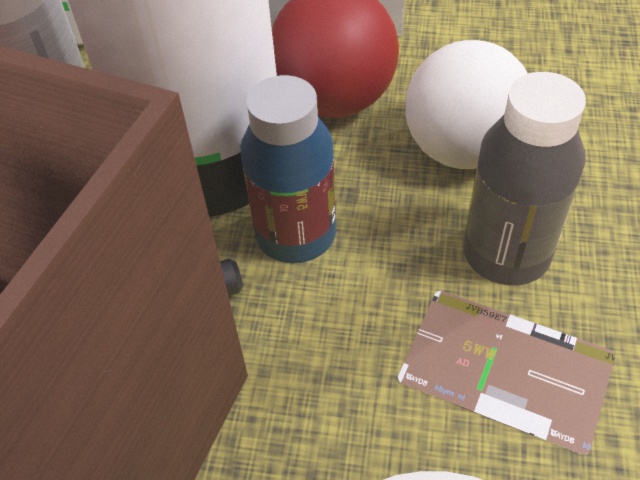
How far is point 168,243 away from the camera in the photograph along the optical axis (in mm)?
235

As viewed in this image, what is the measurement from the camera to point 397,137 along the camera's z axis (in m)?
0.437

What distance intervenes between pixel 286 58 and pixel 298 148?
0.093 meters

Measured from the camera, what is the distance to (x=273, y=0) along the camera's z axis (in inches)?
18.72

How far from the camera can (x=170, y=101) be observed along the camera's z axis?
21.2cm

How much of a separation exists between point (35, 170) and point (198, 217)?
0.213ft

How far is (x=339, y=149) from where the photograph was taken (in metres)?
0.433

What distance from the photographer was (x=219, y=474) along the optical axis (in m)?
0.321

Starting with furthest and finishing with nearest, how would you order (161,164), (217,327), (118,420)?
(217,327), (118,420), (161,164)

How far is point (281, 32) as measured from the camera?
0.406 meters

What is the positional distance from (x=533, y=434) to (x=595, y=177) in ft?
0.514

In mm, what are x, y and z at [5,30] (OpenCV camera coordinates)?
(-150, -100, 366)

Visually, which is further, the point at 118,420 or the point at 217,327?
the point at 217,327

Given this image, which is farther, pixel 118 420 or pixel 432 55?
pixel 432 55

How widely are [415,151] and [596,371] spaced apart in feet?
0.512

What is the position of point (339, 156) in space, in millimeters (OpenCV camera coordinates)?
(11, -47, 430)

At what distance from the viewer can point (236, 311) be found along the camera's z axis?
0.370 m

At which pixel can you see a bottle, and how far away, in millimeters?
[289, 171], 334 millimeters
